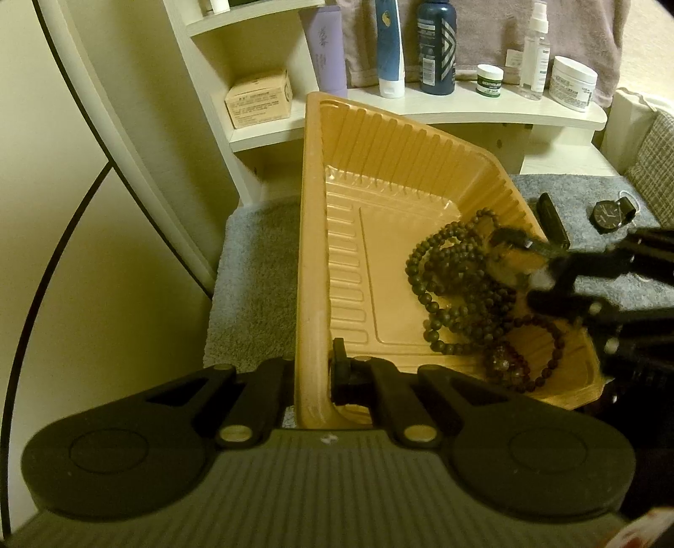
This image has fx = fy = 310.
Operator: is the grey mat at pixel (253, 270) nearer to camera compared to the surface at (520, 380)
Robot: No
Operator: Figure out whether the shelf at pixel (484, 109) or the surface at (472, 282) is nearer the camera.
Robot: surface at (472, 282)
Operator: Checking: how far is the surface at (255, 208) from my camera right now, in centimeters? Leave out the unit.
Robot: 36
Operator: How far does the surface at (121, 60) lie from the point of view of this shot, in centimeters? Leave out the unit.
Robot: 26
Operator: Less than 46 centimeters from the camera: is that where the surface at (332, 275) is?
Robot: Yes
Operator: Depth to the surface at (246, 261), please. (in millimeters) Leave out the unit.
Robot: 315
